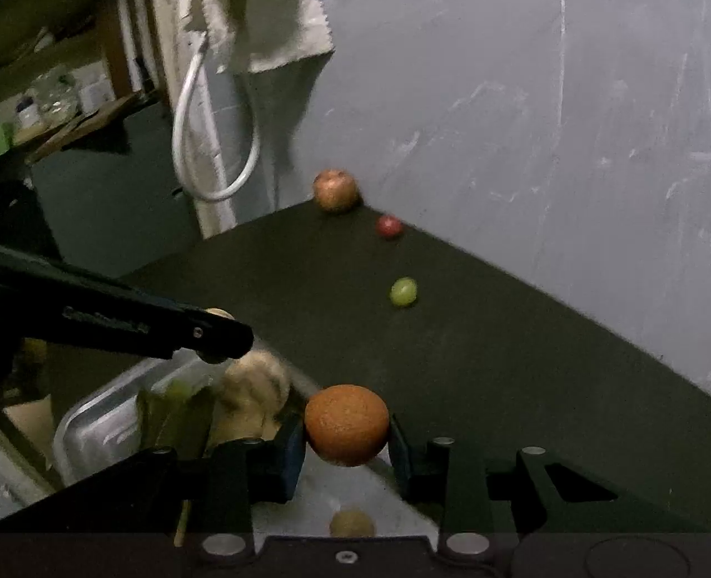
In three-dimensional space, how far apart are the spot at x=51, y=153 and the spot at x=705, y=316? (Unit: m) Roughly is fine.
1.24m

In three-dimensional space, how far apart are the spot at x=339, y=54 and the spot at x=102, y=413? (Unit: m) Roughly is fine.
0.51m

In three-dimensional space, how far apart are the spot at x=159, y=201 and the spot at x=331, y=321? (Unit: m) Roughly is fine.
0.91m

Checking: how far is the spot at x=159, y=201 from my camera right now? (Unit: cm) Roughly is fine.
107cm

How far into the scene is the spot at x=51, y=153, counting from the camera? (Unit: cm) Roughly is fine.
80cm

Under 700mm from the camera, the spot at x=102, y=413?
yes

